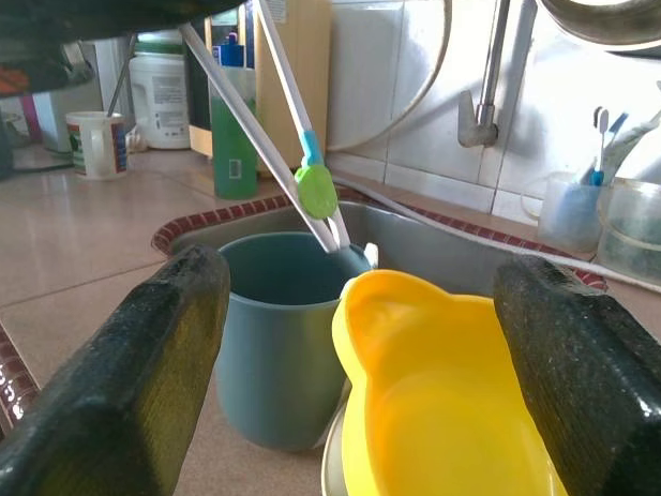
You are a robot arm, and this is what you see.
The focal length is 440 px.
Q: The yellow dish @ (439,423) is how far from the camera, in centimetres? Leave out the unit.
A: 16.5
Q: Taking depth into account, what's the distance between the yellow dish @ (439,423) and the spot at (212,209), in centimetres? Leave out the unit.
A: 46.5
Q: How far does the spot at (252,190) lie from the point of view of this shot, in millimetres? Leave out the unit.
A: 615
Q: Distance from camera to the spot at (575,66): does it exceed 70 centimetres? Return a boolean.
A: False
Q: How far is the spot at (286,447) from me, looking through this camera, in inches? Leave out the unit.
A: 8.3
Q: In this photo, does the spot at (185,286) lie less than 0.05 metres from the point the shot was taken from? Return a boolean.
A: False
